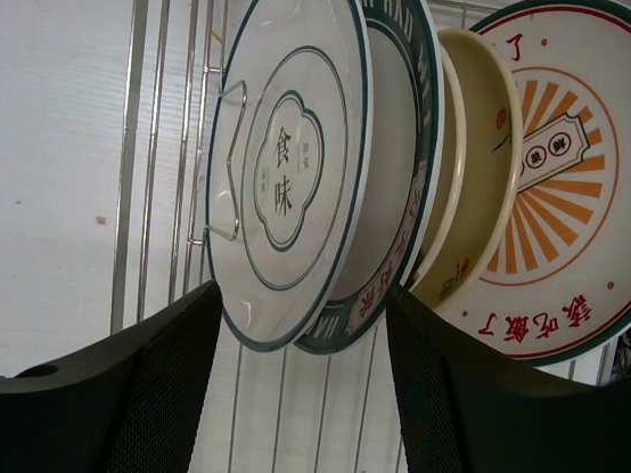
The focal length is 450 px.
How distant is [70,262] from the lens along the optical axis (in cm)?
31.3

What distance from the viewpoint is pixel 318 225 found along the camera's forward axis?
184 millimetres

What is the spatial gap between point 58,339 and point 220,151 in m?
0.181

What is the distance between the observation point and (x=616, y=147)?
19.0cm

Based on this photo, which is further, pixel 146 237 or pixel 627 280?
pixel 146 237

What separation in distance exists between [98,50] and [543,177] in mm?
285

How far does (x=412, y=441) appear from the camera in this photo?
4.07 inches

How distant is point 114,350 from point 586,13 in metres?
0.226

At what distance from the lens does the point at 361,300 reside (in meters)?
0.180

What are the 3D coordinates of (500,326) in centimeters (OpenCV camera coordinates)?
(9.6, 4.6, 22.7)

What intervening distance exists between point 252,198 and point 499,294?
14.2 centimetres

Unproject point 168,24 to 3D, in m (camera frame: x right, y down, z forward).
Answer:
(-0.098, -0.141, 0.298)

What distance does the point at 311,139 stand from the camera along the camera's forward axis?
196mm

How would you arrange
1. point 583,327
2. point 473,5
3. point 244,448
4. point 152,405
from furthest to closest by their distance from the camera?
point 244,448
point 473,5
point 583,327
point 152,405

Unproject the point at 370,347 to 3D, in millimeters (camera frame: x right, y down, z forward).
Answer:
(41, 83, 332)

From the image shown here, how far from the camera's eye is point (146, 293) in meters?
0.318

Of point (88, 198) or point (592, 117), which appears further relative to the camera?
point (88, 198)

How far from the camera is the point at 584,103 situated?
20.1 centimetres

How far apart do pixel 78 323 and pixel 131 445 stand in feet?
0.905

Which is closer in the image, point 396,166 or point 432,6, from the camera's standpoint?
point 396,166

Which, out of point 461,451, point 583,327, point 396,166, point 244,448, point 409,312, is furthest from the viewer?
point 244,448

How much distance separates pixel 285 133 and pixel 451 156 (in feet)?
0.270

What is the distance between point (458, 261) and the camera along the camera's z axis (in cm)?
19.7
